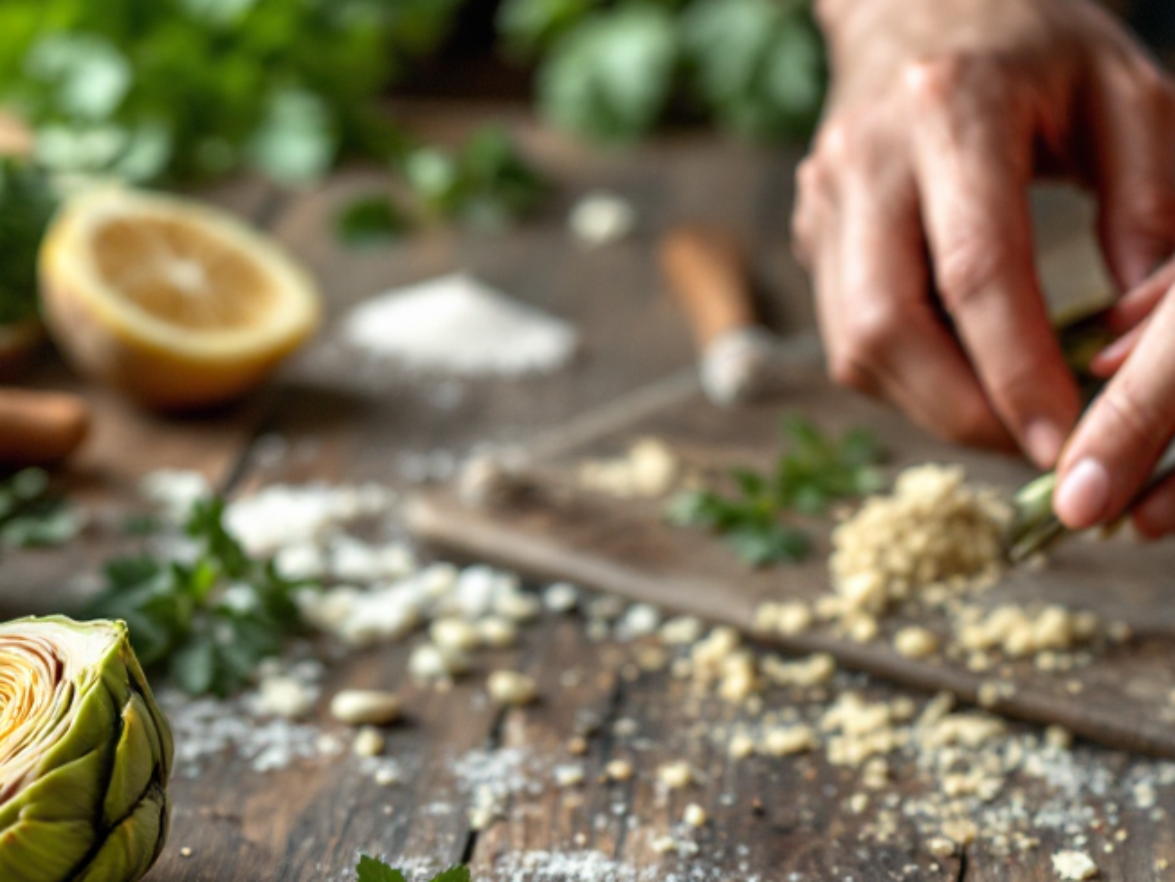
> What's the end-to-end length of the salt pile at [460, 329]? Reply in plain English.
Around 2.5 inches, longest side.
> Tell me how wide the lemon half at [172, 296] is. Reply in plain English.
It's about 2.8 inches across.
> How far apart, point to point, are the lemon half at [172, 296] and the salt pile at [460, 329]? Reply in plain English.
About 3.2 inches.
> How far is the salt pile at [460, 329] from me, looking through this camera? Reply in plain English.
I'd say 30.3 inches.
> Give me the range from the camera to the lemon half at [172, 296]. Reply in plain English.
Close to 28.8 inches.
